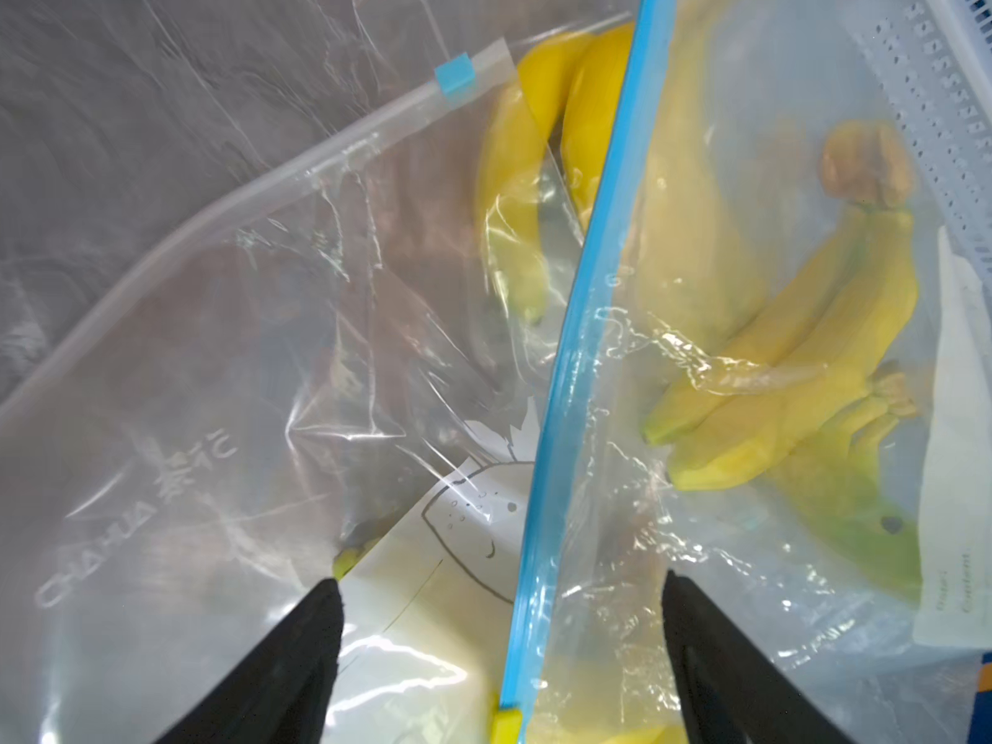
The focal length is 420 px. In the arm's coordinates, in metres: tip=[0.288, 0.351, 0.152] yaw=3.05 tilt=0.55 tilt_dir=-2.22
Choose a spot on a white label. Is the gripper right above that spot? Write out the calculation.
White label: pixel (974, 531)
Going straight down, the gripper lands at: (446, 492)
Offset right in the image ≈ 0.178 m
Offset up in the image ≈ -0.005 m
Image right, in the arm's axes = (cos(yaw), sin(yaw)) = (cos(3.05), sin(3.05)) = (-0.996, 0.091)
Image up, in the arm's axes = (-sin(yaw), cos(yaw)) = (-0.091, -0.996)
Move = offset right × image right + offset up × image up = 0.178 × (-0.996, 0.091) + (-0.005) × (-0.091, -0.996) = (-0.177, 0.021) m
Goal = tip + move = (0.288, 0.351) + (-0.177, 0.021) = (0.111, 0.372) m
Length of the move = √((-0.177)² + 0.021²) = 0.178 m
Lined up (within 0.02 m)? 0.178 ≥ 0.02, so no
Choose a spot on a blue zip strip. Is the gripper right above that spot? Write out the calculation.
Blue zip strip: pixel (524, 637)
Going straight down, the gripper lands at: (446, 492)
Offset right in the image ≈ 0.016 m
Offset up in the image ≈ -0.028 m
Image right, in the arm's axes = (cos(yaw), sin(yaw)) = (cos(3.05), sin(3.05)) = (-0.996, 0.091)
Image up, in the arm's axes = (-sin(yaw), cos(yaw)) = (-0.091, -0.996)
Move = offset right × image right + offset up × image up = 0.016 × (-0.996, 0.091) + (-0.028) × (-0.091, -0.996) = (-0.013, 0.029) m
Goal = tip + move = (0.288, 0.351) + (-0.013, 0.029) = (0.275, 0.380) m
Length of the move = √((-0.013)² + 0.029²) = 0.032 m
Lined up (within 0.02 m)? 0.032 ≥ 0.02, so no
